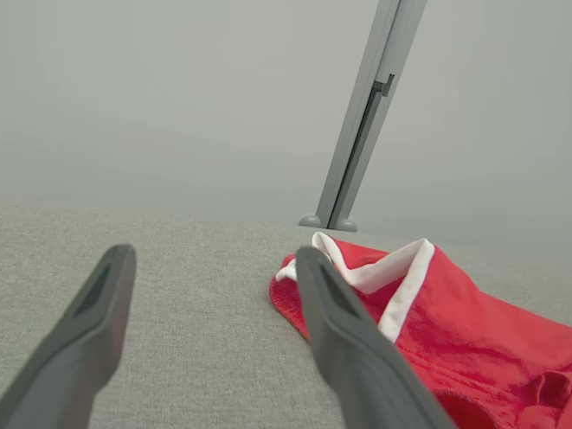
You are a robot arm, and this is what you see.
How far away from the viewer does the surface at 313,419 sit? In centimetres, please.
24.0
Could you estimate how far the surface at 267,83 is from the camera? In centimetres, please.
67.1
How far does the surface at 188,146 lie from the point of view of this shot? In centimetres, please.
69.4
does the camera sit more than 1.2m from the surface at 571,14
no
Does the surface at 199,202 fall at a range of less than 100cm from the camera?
yes
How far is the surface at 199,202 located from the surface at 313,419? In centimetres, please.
54.6
